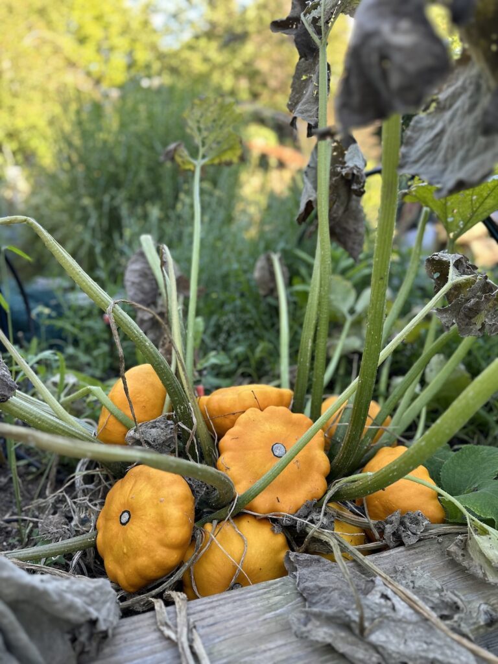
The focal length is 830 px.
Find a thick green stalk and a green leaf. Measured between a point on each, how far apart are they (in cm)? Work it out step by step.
Thick green stalk: pixel (324, 235), depth ~ 91.6 cm
Green leaf: pixel (214, 130), depth ~ 114.6 cm
Gap in the image plane ~ 21.5 cm
Depth gap = 114.6 - 91.6 = 23.0 cm
Total distance = sqrt(gap in the image plane**2 + depth gap**2) = sqrt(21.5**2 + 23.0**2) = 31.5 cm
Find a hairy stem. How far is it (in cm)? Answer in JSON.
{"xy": [377, 301], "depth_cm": 79.2}
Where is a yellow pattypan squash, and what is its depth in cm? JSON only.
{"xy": [144, 526], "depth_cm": 80.6}
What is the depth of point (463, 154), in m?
0.683
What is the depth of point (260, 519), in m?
0.848
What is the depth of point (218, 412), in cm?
94.5
